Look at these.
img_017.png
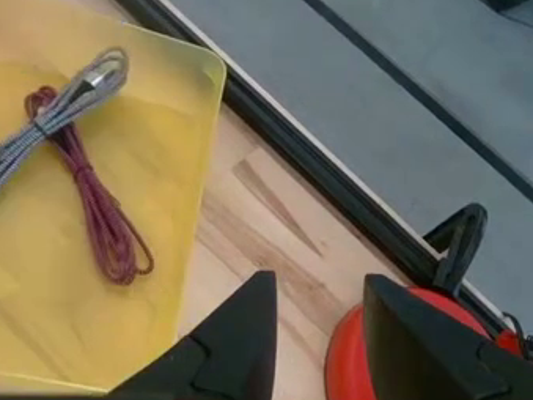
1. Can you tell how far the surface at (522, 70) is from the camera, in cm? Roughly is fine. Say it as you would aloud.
two hundred twenty-six centimetres
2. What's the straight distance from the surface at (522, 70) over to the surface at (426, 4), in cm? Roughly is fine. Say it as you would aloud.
fifty-one centimetres
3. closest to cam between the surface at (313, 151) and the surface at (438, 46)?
the surface at (313, 151)
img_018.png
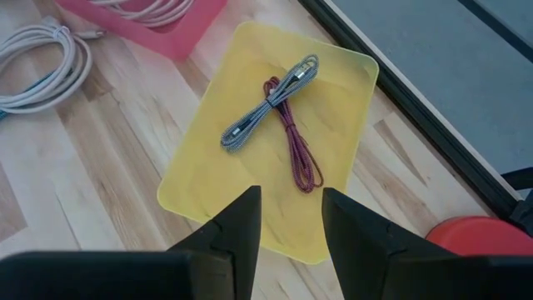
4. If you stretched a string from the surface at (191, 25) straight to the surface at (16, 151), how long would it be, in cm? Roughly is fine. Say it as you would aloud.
twenty-nine centimetres
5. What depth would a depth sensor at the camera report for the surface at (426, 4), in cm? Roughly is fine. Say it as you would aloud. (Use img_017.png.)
two hundred twenty-eight centimetres
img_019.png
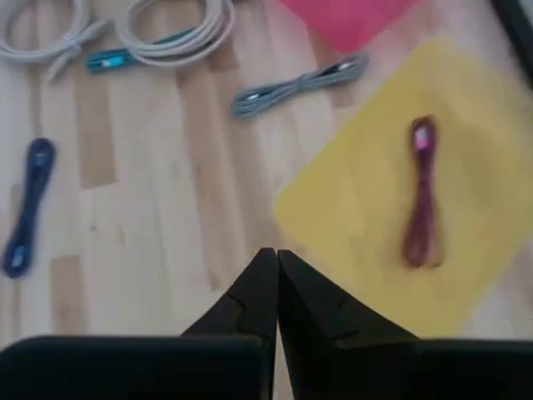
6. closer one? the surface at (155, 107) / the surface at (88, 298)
the surface at (88, 298)
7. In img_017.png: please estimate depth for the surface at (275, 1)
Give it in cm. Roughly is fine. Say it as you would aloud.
one hundred ninety-three centimetres
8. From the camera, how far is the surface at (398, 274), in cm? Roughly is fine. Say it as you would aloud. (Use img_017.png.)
forty-three centimetres
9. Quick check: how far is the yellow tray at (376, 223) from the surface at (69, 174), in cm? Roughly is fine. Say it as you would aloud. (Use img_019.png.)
thirty-six centimetres
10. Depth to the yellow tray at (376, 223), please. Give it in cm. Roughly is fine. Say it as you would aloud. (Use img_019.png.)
thirty-nine centimetres
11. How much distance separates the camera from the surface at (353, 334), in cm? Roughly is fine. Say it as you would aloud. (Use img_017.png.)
thirty-six centimetres
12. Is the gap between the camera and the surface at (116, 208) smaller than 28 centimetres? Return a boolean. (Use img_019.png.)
false
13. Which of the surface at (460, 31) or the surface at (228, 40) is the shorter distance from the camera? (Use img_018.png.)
the surface at (228, 40)
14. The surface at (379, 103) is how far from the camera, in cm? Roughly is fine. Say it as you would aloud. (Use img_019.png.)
forty-three centimetres
